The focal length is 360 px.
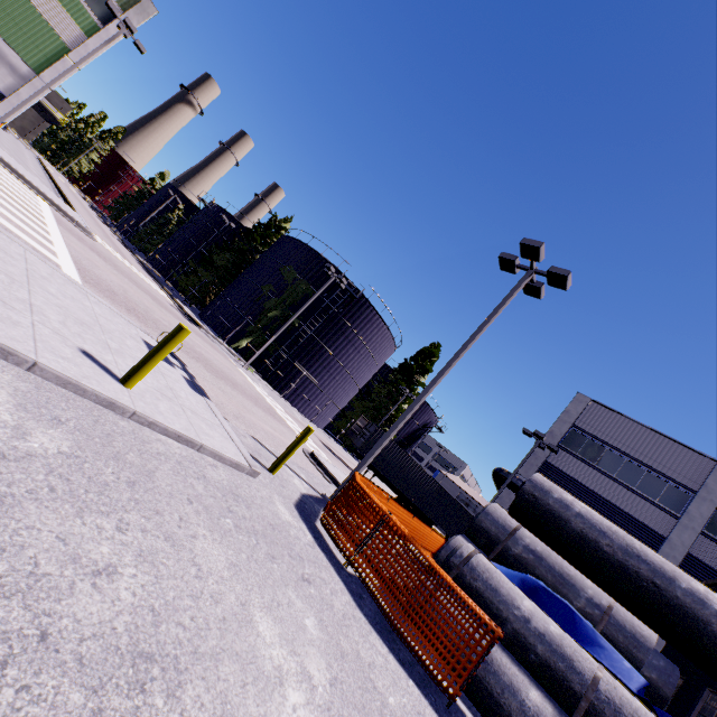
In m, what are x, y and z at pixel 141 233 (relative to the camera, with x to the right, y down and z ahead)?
(-34.77, -20.04, 57.50)

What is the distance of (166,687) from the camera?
86.0 inches

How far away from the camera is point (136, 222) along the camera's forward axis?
61438 mm

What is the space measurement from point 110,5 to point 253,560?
29.3m

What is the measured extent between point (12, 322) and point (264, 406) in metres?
14.6

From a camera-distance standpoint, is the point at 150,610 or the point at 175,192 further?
the point at 175,192

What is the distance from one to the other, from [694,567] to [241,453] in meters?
25.3

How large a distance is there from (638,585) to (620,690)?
1.76m

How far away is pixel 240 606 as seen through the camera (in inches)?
132

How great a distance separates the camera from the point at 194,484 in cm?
471

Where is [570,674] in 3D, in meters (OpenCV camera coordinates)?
(3.49, 5.20, 5.89)

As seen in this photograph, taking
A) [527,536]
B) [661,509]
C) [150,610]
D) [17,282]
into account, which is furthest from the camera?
[661,509]

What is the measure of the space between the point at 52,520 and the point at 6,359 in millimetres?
2197

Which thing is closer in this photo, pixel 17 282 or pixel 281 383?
pixel 17 282

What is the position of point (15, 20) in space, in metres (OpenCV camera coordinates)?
(-22.54, -22.17, 23.53)

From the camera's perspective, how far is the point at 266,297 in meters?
33.5

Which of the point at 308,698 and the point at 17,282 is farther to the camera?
the point at 17,282

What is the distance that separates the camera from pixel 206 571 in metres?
3.40

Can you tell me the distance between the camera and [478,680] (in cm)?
588

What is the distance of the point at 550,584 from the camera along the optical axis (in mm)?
11438

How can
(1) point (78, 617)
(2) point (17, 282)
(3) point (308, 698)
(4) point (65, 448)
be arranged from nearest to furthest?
(1) point (78, 617)
(3) point (308, 698)
(4) point (65, 448)
(2) point (17, 282)

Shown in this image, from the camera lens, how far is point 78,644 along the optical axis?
2.00m

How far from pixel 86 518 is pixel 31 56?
3701 cm
